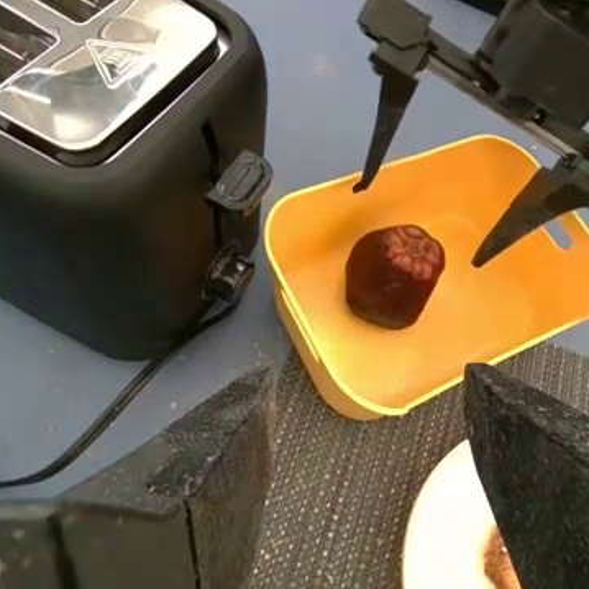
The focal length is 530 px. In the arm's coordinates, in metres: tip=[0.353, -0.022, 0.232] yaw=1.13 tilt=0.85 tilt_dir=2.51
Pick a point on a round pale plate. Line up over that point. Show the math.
Round pale plate: at (452, 525)
Spot straight below the gripper: (268, 512)
Gap right in the picture: about 0.110 m
Gap up in the picture: about -0.007 m
Picture right, in the arm's axes = (cos(yaw), sin(yaw)) = (cos(1.13), sin(1.13)) = (0.427, 0.904)
Picture up, in the arm's axes = (-sin(yaw), cos(yaw)) = (-0.904, 0.427)
Move = gap right * picture right + gap up * picture up = 0.110 * (0.427, 0.904) + (-0.007) * (-0.904, 0.427) = (0.053, 0.096) m
New position = tip + move = (0.353, -0.022) + (0.053, 0.096) = (0.406, 0.074) m
Distance to move = sqrt(0.053^2 + 0.096^2) = 0.110 m
Lined up already (within 0.02 m)? 0.110 >= 0.02, so no
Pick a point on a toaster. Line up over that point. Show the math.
Toaster: at (36, 127)
Spot straight below the gripper: (268, 512)
Gap right in the picture: about -0.107 m
Gap up in the picture: about 0.111 m
Picture right, in the arm's axes = (cos(yaw), sin(yaw)) = (cos(1.13), sin(1.13)) = (0.427, 0.904)
Picture up, in the arm's axes = (-sin(yaw), cos(yaw)) = (-0.904, 0.427)
Move = gap right * picture right + gap up * picture up = -0.107 * (0.427, 0.904) + 0.111 * (-0.904, 0.427) = (-0.146, -0.049) m
New position = tip + move = (0.353, -0.022) + (-0.146, -0.049) = (0.207, -0.071) m
Distance to move = sqrt((-0.146)^2 + (-0.049)^2) = 0.154 m
Lined up already (within 0.02 m)? 0.154 >= 0.02, so no
